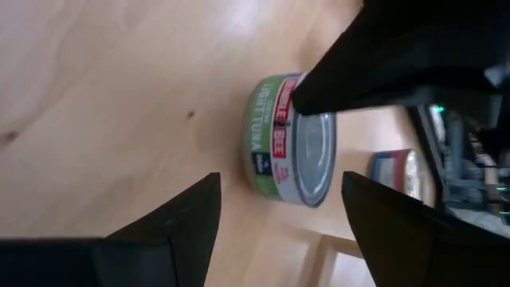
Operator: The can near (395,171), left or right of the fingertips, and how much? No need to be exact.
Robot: right by 15 cm
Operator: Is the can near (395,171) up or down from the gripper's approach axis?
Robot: down
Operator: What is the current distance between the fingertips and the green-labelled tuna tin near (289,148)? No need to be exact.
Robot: 3 cm
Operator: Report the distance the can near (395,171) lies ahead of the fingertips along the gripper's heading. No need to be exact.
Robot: 17 cm
